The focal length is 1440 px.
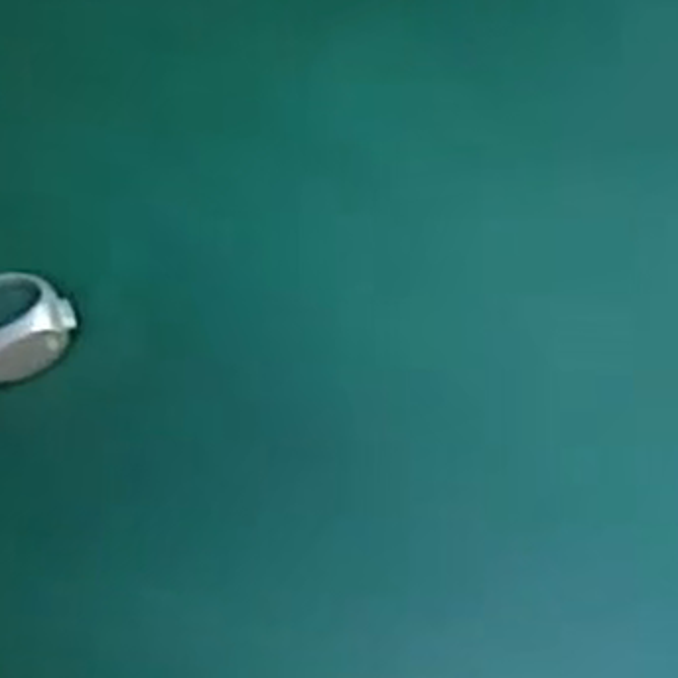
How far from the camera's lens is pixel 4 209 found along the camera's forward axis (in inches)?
11.95

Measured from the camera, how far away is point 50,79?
1.037ft

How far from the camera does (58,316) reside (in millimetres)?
288

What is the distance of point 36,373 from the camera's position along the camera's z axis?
28.7cm

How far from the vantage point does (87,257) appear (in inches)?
11.68

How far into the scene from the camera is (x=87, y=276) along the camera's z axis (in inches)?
11.62

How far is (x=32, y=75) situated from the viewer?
0.32 m

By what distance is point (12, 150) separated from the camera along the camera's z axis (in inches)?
12.19

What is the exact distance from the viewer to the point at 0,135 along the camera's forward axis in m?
0.31
